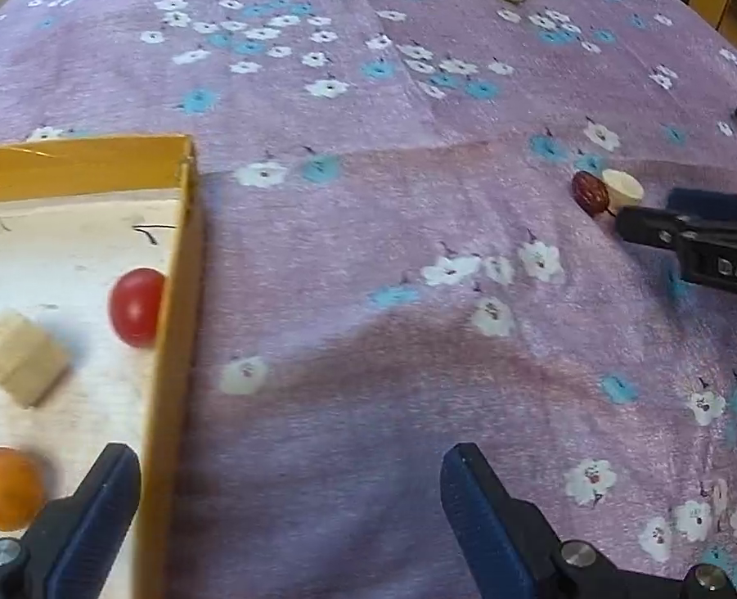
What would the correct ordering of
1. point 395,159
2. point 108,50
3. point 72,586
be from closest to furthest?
point 72,586
point 395,159
point 108,50

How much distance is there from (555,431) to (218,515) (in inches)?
5.21

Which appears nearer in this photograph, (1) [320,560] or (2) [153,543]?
(2) [153,543]

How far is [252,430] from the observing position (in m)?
0.178

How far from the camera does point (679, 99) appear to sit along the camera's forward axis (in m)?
0.353

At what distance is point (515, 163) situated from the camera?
0.852 ft

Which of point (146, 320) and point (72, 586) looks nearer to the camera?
point (72, 586)

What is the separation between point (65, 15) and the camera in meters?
0.352

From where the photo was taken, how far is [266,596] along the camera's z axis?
14.5 cm

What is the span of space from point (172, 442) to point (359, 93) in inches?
9.30

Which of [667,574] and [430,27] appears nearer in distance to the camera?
[667,574]

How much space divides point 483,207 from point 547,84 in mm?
155

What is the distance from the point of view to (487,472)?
0.333 ft

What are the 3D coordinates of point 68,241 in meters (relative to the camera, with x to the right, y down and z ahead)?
(-0.146, -0.030, 0.215)

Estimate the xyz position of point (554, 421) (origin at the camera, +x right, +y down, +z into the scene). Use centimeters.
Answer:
(7.6, 4.8, 18.9)

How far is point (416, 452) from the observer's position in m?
0.180

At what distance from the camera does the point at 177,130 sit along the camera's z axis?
10.62 inches

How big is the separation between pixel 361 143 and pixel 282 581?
21.7 cm

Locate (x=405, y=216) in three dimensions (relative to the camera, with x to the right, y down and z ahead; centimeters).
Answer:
(1.8, -4.0, 24.2)

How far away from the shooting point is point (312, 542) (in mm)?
158

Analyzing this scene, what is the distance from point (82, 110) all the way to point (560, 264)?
0.307 metres

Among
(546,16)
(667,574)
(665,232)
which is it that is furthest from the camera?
(546,16)

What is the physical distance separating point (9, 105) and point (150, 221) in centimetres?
20.0
